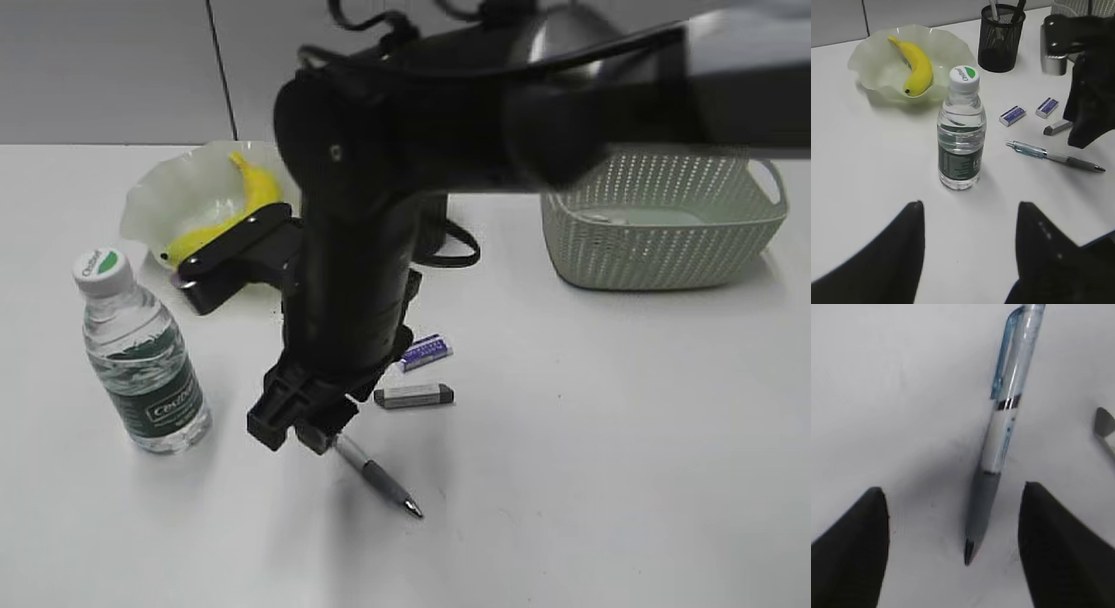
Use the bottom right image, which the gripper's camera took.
Q: What's the camera depth reading for the pen seen at (x=1005, y=415)? Use cm. Just the number.
A: 17.2
Q: From the end effector's own viewpoint, up or down to point at the pen seen at (x=1005, y=415)?
A: up
Q: Determine the left-right offset of the pen seen at (x=1005, y=415) from the fingertips. Use cm.
A: 2.4 right
